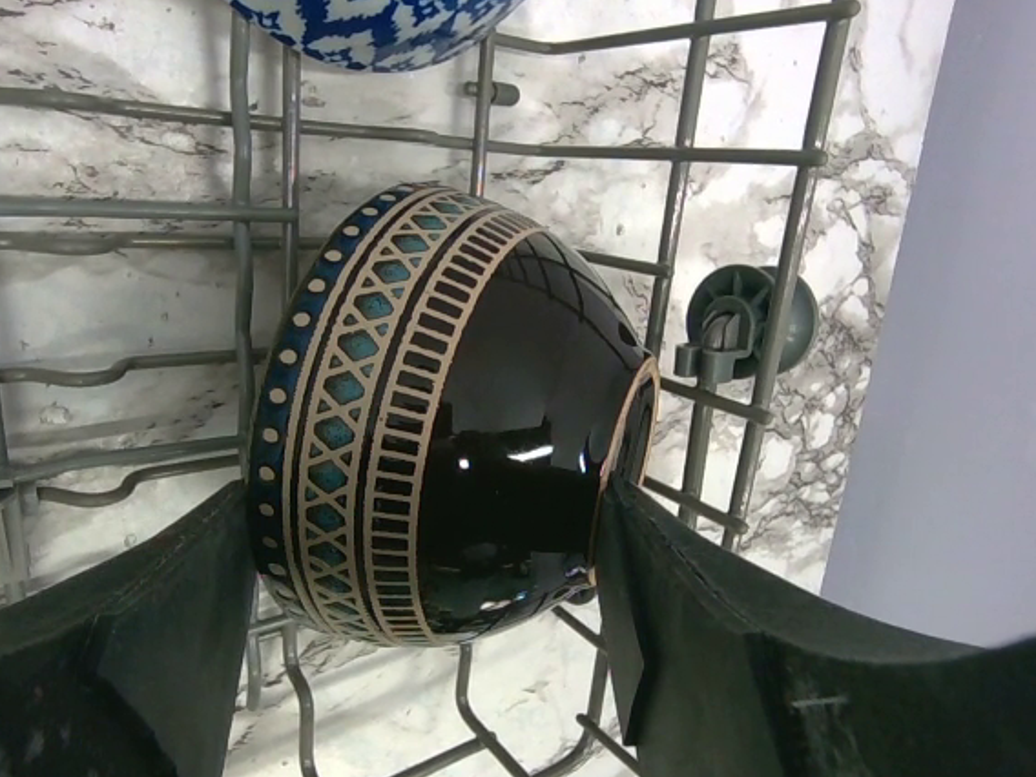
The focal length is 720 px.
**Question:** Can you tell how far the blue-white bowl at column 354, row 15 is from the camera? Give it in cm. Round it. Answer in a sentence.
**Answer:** The blue-white bowl at column 354, row 15 appears at a camera distance of 15 centimeters.

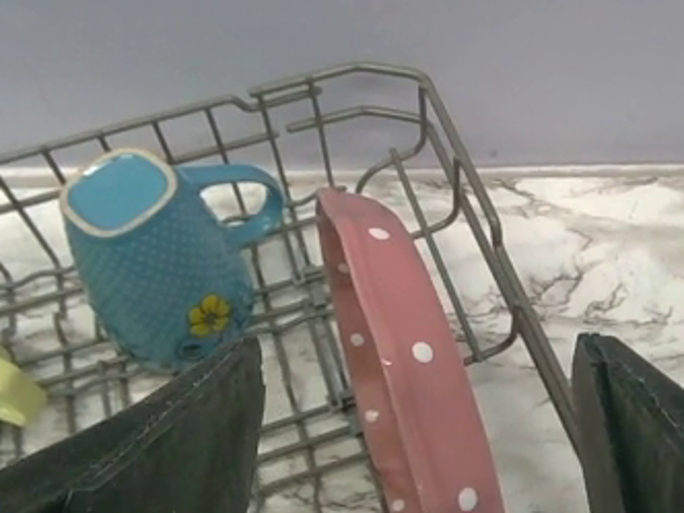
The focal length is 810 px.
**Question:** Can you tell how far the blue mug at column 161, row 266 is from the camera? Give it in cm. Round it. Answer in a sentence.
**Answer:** The blue mug at column 161, row 266 appears at a camera distance of 38 centimeters.

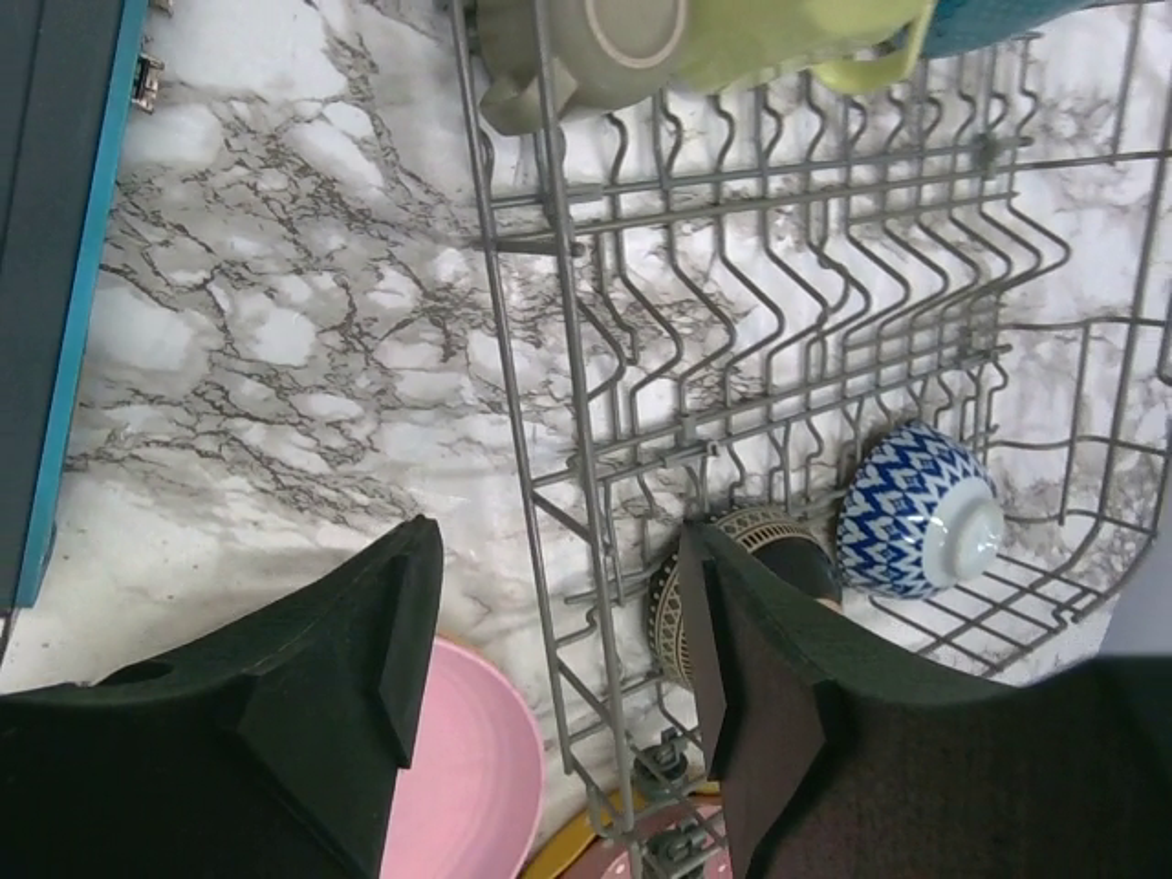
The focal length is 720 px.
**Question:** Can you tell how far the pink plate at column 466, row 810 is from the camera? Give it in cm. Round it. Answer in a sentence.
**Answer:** The pink plate at column 466, row 810 appears at a camera distance of 34 centimeters.

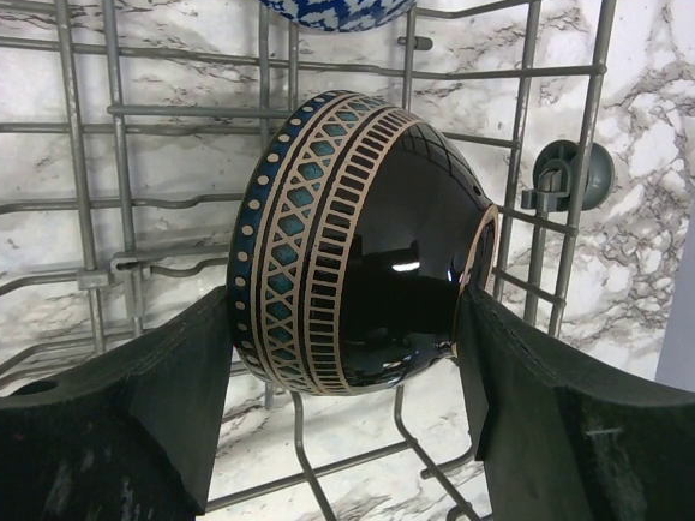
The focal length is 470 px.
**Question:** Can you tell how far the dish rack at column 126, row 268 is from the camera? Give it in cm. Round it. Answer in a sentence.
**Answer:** The dish rack at column 126, row 268 appears at a camera distance of 19 centimeters.

